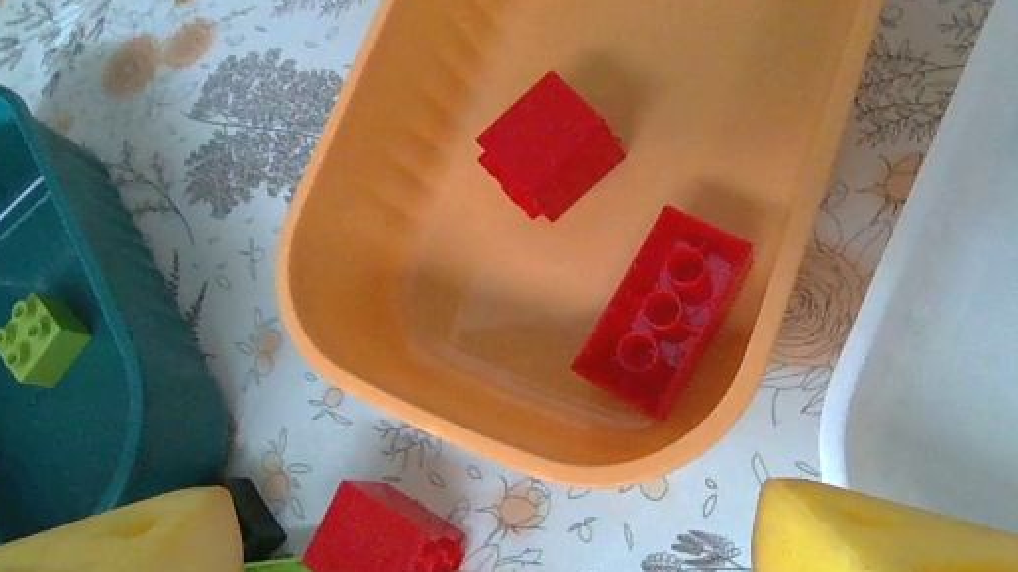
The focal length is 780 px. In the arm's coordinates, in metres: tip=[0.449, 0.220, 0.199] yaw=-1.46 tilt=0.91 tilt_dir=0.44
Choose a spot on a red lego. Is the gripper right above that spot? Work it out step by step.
Red lego: at (660, 323)
Going straight down, the gripper lands at: (708, 540)
Error right in the image: about -0.004 m
Error up in the image: about 0.067 m
Image right, in the arm's axes = (cos(yaw), sin(yaw)) = (cos(-1.46), sin(-1.46)) = (0.111, -0.994)
Image up, in the arm's axes = (-sin(yaw), cos(yaw)) = (0.994, 0.111)
Move = error right * image right + error up * image up = -0.004 * (0.111, -0.994) + 0.067 * (0.994, 0.111) = (0.066, 0.011) m
Goal = tip + move = (0.449, 0.220) + (0.066, 0.011) = (0.515, 0.231) m
Length of the move = sqrt(0.066^2 + 0.011^2) = 0.067 m
Lined up (within 0.02 m)? 0.067 >= 0.02, so no
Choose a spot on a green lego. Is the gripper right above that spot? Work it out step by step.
Green lego: at (42, 337)
Going straight down, the gripper lands at: (708, 540)
Error right in the image: about -0.284 m
Error up in the image: about 0.093 m
Image right, in the arm's axes = (cos(yaw), sin(yaw)) = (cos(-1.46), sin(-1.46)) = (0.111, -0.994)
Image up, in the arm's axes = (-sin(yaw), cos(yaw)) = (0.994, 0.111)
Move = error right * image right + error up * image up = -0.284 * (0.111, -0.994) + 0.093 * (0.994, 0.111) = (0.061, 0.293) m
Goal = tip + move = (0.449, 0.220) + (0.061, 0.293) = (0.510, 0.513) m
Length of the move = sqrt(0.061^2 + 0.293^2) = 0.299 m
Lined up (within 0.02 m)? 0.299 >= 0.02, so no
